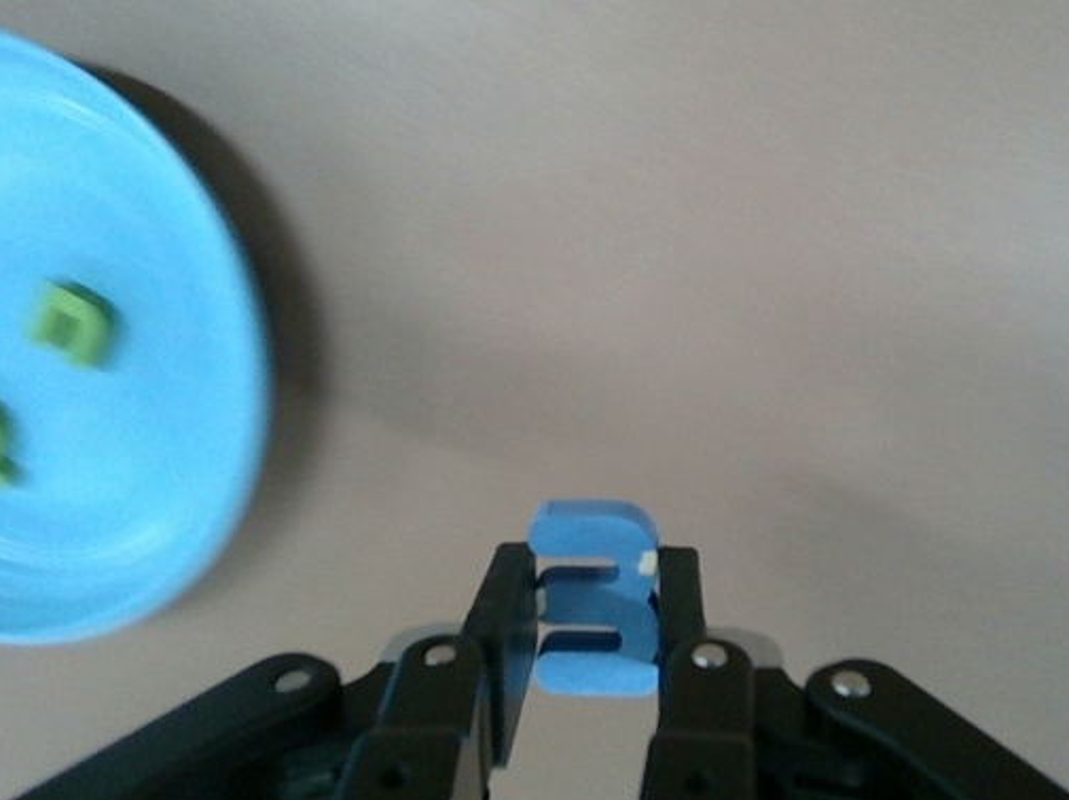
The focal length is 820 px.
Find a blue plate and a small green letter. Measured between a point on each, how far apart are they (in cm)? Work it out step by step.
Blue plate: pixel (115, 337), depth ≈ 27.1 cm
Small green letter: pixel (77, 320), depth ≈ 26.5 cm
Difference in the image plane ≈ 1.0 cm
Depth difference = 27.1 − 26.5 = 0.6 cm
Total distance = √(difference in the image plane² + depth difference²) = √(1.0² + 0.6²) = 1.2 cm
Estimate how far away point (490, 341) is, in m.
0.261
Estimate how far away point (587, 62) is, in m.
0.244
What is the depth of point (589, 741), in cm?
28.0
